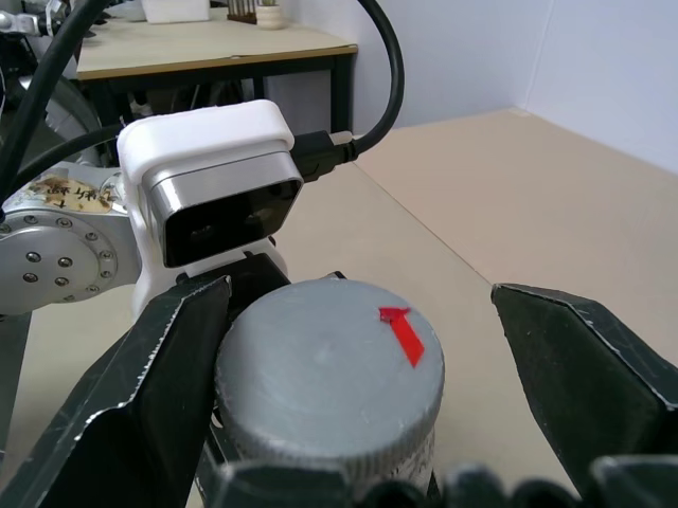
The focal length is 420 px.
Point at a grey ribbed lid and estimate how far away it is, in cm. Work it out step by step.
Pixel: (329, 370)
Edge pixels: (221, 347), (438, 410)
Span in the image = √((438 − 221)² + (410 − 347)²) = 226 px
True span ≈ 4.4 cm
Distance = focal length × true span / span in the image = 420 × 4.4 / 226 = 8.2 cm
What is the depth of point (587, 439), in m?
0.07
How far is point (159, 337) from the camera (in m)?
0.07
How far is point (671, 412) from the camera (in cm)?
5.5
